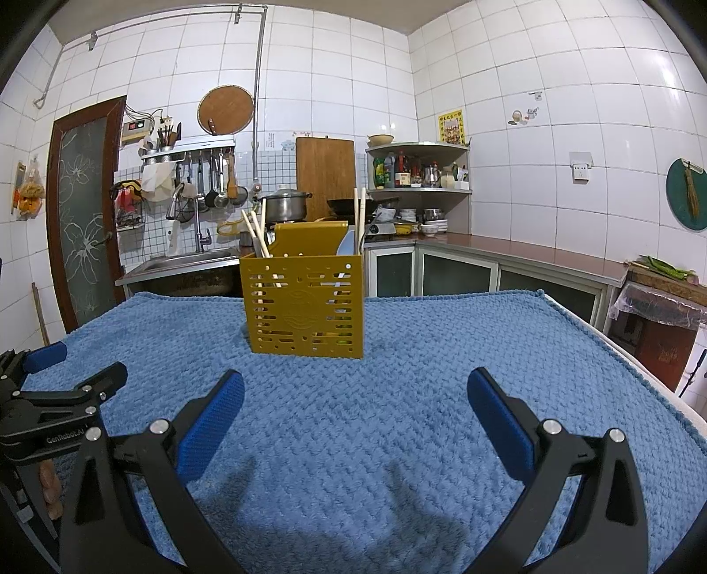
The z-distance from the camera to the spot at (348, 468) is 0.176 meters.
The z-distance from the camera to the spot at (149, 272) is 0.916 meters.
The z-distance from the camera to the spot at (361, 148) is 1.806 meters.
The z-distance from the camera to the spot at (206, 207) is 1.348 meters.
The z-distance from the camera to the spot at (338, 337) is 0.330 meters.
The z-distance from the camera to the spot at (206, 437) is 0.071 meters.
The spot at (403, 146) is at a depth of 1.633 meters.
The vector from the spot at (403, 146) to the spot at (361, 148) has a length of 0.338 meters.
